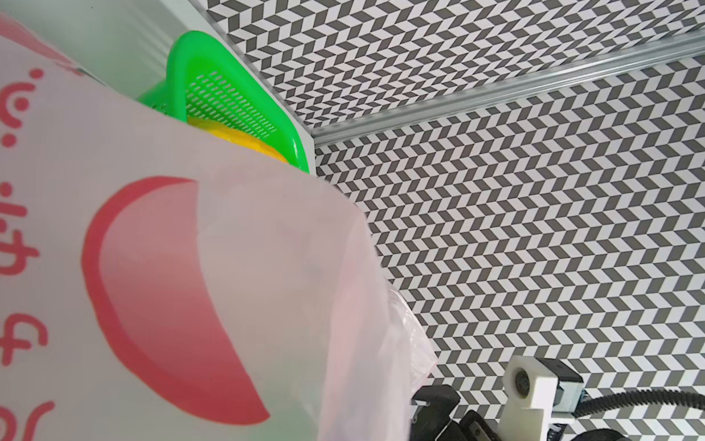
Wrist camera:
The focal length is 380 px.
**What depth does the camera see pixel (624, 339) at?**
The camera is 28.1 inches from pixel (624, 339).

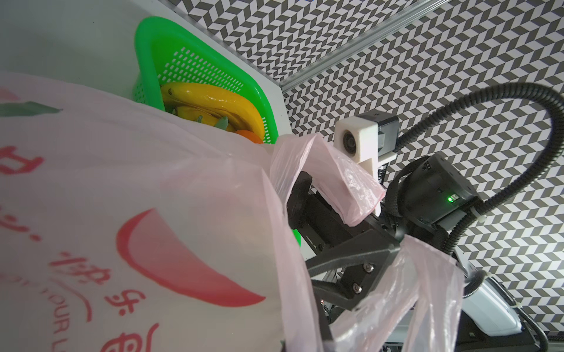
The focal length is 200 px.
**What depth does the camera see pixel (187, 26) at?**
The camera is 16.9 inches from pixel (187, 26).

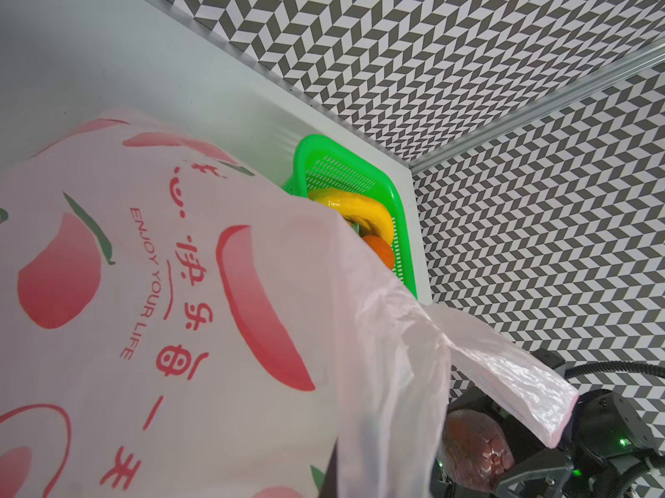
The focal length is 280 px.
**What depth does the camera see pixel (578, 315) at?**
The camera is 24.3 inches from pixel (578, 315).

